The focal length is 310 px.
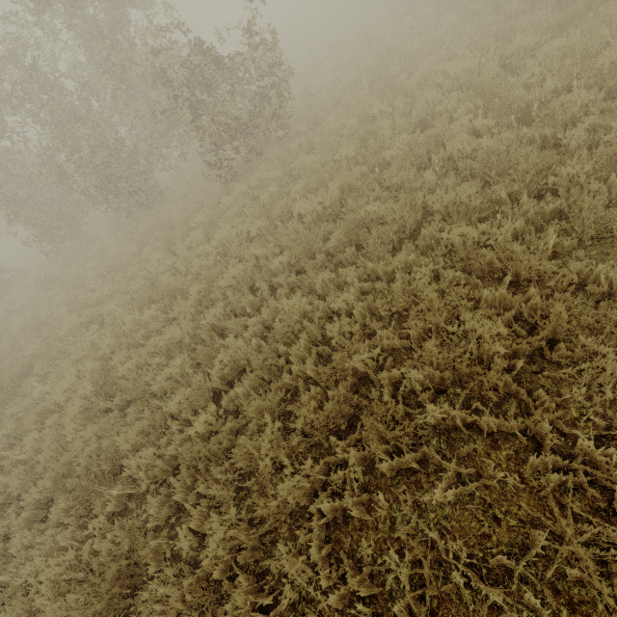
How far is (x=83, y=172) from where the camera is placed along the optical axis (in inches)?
424

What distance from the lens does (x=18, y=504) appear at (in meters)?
5.80

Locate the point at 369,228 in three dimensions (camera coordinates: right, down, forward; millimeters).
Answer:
(1208, -1588, 6086)

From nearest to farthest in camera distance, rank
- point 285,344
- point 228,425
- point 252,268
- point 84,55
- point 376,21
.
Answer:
1. point 228,425
2. point 285,344
3. point 252,268
4. point 84,55
5. point 376,21

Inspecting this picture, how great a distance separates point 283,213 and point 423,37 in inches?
319

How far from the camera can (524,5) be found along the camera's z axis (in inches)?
332

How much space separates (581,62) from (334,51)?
35.7 feet

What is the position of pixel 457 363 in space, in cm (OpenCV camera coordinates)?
(168, 63, 349)

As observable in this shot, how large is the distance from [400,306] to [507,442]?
202cm

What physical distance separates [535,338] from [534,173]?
2.68 m

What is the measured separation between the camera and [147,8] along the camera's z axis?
994 cm

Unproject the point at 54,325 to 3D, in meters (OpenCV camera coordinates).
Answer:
(-7.64, 0.51, 9.28)

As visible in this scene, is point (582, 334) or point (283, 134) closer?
point (582, 334)

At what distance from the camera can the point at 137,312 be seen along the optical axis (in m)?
7.38

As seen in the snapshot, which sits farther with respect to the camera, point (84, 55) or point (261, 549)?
point (84, 55)

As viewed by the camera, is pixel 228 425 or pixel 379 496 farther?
pixel 228 425

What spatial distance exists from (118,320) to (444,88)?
10137 millimetres

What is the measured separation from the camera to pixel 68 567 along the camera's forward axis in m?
4.06

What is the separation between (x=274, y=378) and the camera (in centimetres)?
475

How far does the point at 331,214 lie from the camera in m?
6.87

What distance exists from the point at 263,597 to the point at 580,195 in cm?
610

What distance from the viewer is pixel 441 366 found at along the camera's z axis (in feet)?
12.2

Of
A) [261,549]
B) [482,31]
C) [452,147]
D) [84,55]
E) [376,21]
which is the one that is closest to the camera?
[261,549]
